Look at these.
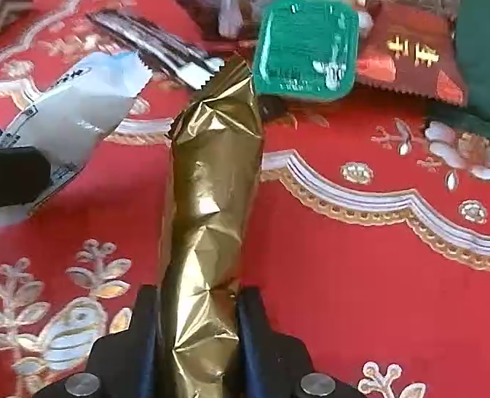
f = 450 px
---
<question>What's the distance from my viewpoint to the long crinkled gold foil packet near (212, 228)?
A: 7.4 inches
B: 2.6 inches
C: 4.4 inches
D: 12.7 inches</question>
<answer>C</answer>
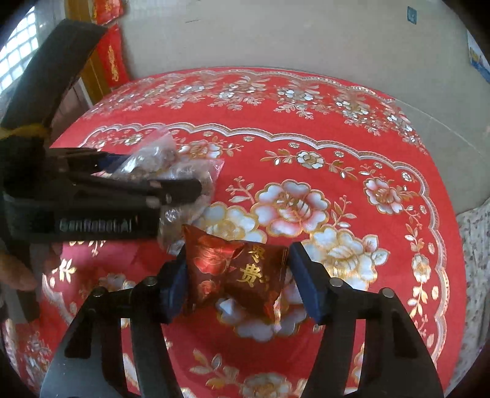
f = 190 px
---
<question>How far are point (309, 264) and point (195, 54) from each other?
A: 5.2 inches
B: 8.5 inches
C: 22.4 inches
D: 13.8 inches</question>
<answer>C</answer>
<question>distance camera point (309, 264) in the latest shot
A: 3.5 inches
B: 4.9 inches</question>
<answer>A</answer>
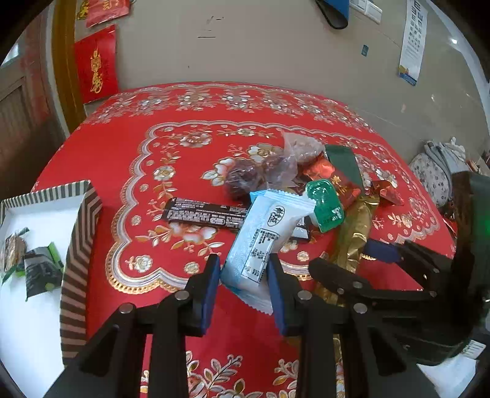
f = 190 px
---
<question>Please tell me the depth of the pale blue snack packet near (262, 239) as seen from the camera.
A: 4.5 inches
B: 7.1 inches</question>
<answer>A</answer>
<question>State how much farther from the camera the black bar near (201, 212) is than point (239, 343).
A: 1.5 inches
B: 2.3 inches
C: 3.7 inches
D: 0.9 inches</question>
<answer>B</answer>
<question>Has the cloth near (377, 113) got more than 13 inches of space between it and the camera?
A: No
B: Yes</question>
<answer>B</answer>
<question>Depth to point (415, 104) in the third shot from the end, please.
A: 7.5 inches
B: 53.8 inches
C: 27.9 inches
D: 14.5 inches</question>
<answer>A</answer>
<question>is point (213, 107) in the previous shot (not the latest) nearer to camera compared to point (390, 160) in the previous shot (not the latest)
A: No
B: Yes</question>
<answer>A</answer>
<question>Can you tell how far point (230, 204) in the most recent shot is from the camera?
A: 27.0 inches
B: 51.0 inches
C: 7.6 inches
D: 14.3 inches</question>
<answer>C</answer>
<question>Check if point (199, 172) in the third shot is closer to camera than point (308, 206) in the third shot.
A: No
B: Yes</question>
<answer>A</answer>
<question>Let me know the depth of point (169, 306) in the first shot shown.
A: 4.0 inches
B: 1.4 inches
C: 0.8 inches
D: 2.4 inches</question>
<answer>A</answer>
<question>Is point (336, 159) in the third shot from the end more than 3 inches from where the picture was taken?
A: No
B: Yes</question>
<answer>B</answer>
